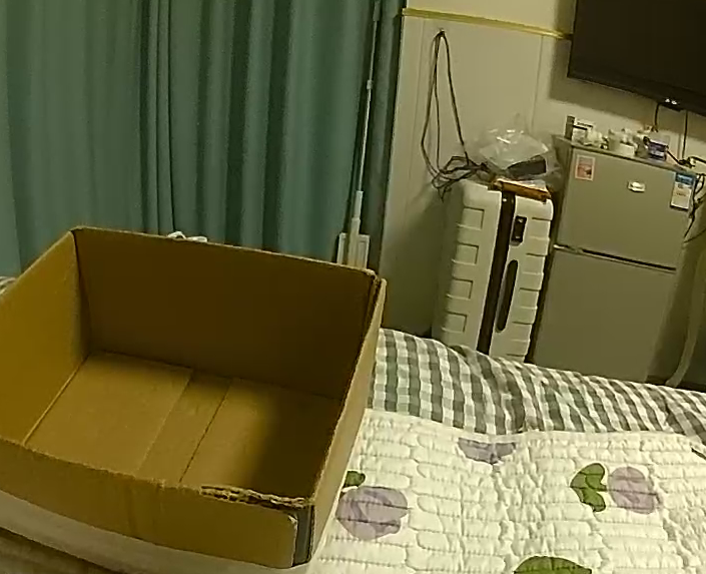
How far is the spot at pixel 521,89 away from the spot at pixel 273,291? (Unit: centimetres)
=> Roughly 183.6 centimetres.
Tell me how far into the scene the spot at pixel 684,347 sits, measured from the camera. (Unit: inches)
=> Roughly 80.3 inches.
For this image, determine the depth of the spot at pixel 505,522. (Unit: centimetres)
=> Roughly 38.3 centimetres.
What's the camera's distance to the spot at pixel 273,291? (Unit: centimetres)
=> Roughly 40.9 centimetres.
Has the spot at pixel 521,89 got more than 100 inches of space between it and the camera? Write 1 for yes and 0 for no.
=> 0
